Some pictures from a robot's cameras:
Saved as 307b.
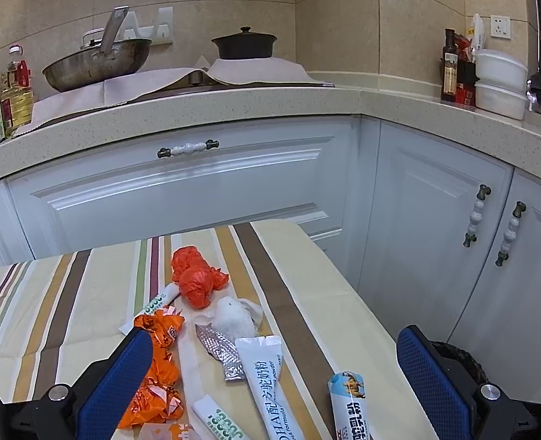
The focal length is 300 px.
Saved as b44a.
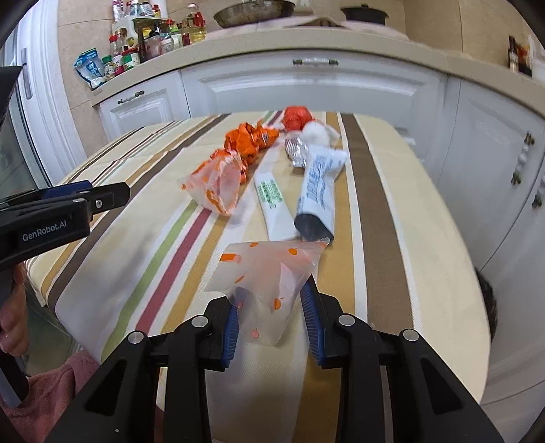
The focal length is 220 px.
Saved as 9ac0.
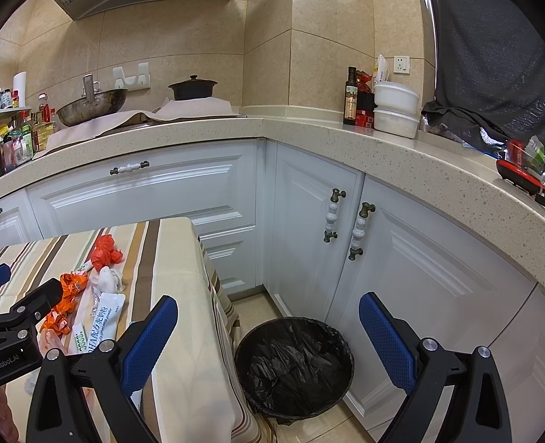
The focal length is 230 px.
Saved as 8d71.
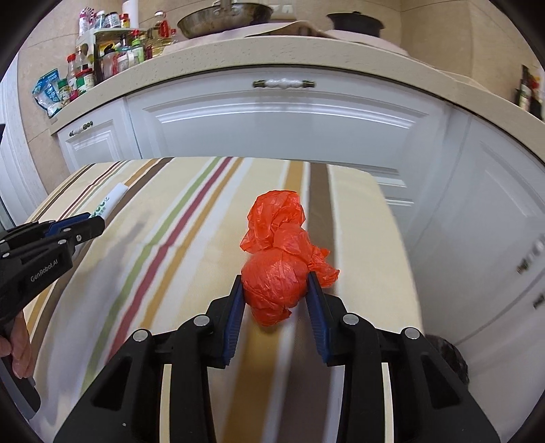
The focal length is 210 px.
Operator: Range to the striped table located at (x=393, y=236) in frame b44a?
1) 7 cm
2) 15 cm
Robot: 2)
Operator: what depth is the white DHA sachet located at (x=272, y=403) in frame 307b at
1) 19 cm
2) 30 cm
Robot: 1)
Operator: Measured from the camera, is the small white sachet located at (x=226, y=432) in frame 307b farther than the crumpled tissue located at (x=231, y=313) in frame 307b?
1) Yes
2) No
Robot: 2)
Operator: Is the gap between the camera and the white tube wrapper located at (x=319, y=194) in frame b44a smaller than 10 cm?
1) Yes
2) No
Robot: 2)
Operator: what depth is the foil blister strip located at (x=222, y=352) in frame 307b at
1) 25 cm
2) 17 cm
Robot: 1)
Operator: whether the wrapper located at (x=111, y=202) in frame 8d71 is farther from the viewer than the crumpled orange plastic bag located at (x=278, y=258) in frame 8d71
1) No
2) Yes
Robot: 2)
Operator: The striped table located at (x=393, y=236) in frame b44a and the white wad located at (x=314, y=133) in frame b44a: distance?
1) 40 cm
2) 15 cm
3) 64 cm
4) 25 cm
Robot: 2)
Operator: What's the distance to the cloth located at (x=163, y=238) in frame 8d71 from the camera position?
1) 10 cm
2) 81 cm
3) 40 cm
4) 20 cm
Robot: 4)
